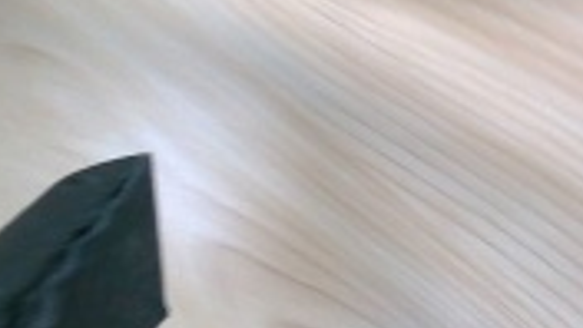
The spot at pixel (210, 183) is how far from the camera, in centimetres? Just the number. -> 19.5
So how far away from us is the spot at pixel (81, 144) in this picture, in centimetres? Just the number. -> 20.7
Which is closest to the camera between the spot at pixel (452, 11) and the spot at pixel (110, 260)? -> spot at pixel (110, 260)
